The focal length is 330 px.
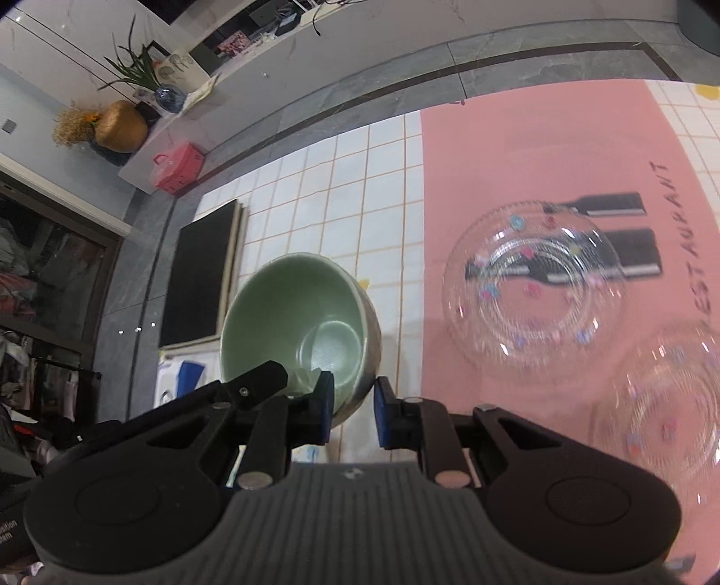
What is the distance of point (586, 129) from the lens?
0.801ft

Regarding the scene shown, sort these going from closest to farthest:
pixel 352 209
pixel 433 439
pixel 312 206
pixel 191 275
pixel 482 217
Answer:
pixel 433 439 → pixel 482 217 → pixel 352 209 → pixel 312 206 → pixel 191 275

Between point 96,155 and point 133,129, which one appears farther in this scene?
point 96,155

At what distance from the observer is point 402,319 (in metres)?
0.291

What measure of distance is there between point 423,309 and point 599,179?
20.6 centimetres

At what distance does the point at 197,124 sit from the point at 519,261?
1.704 meters

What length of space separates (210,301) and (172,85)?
5.273 feet

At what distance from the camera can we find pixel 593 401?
0.628 ft

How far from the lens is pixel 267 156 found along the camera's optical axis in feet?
4.111

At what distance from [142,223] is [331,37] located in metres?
1.615

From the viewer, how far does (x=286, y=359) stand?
0.626ft

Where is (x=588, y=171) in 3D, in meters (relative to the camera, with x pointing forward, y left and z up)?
(0.236, -0.213, 0.121)

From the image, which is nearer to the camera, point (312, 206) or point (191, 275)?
point (312, 206)

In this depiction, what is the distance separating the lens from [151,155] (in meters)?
1.573

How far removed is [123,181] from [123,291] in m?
0.852

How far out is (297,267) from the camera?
17.0 cm

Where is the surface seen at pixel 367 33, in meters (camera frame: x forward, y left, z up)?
(0.967, -0.049, 1.014)

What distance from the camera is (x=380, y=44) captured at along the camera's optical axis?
39.94 inches

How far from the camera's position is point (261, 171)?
0.488m

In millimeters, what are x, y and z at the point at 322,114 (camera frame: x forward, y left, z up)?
(1165, 125, 738)

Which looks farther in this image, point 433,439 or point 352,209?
point 352,209

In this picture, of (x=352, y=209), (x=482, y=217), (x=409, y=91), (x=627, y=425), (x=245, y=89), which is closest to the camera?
(x=627, y=425)

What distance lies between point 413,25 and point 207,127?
108.7 cm
